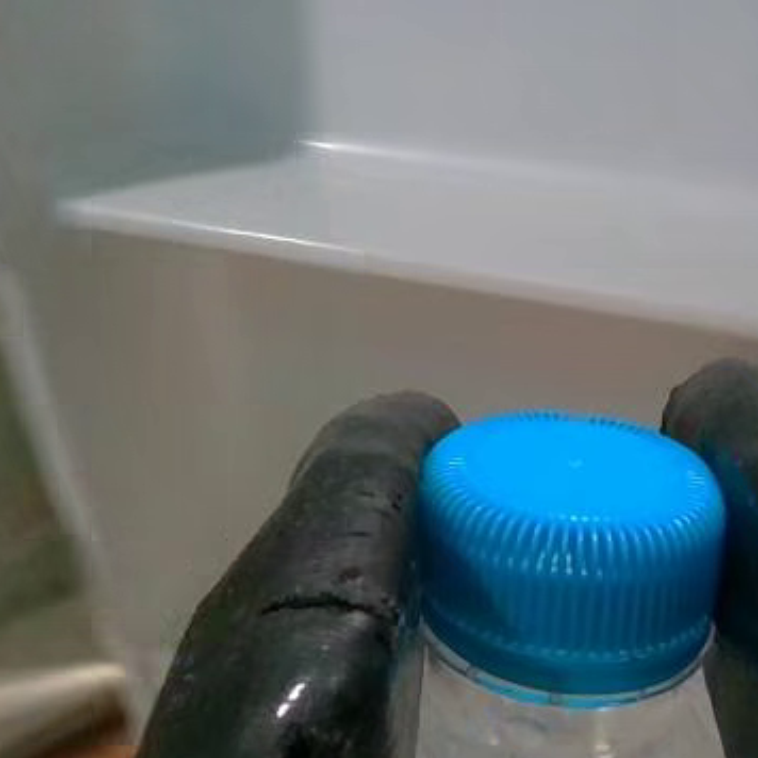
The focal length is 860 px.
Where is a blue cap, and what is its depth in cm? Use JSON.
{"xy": [573, 529], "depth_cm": 7.0}
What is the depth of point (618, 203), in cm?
25.9
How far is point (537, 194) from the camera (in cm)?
26.5
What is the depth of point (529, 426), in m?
0.09
